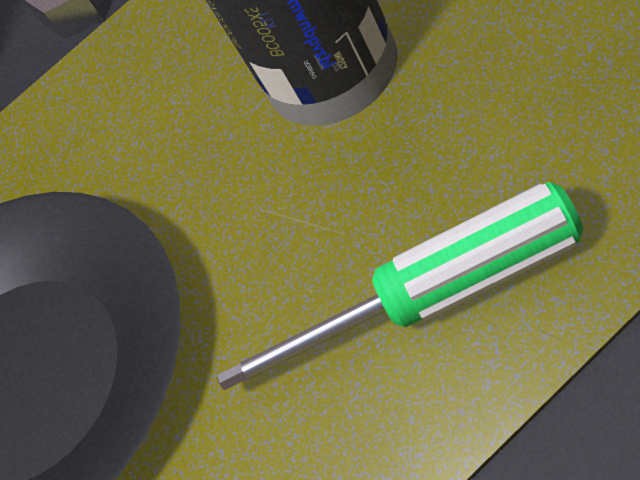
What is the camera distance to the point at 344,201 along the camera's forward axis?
0.428 m

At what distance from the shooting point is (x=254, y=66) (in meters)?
0.432

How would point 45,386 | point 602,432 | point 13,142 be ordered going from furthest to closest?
point 13,142 > point 45,386 > point 602,432

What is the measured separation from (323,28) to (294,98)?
40mm

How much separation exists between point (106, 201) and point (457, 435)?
0.179 m

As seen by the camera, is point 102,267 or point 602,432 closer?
point 602,432

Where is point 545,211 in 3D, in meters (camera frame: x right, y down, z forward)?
(0.077, -0.010, 0.366)

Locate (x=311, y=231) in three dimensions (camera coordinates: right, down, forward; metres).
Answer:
(-0.003, -0.003, 0.426)

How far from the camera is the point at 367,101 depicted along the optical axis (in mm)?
447

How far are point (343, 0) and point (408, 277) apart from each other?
111mm

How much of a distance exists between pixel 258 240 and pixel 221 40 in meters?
0.116

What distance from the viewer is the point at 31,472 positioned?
41.0 centimetres

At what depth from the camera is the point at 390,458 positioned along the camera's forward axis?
0.366 metres

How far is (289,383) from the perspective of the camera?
0.395m

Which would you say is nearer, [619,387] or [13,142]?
[619,387]

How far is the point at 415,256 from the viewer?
374 millimetres

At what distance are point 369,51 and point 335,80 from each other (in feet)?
0.060

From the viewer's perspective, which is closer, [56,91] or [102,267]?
[102,267]

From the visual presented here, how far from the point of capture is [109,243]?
1.449 feet

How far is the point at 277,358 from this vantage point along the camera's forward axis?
1.262 ft

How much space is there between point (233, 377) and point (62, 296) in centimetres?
10.2

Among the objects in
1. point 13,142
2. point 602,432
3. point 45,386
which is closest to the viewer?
point 602,432

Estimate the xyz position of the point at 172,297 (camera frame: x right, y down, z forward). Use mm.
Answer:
(-56, 22, 409)
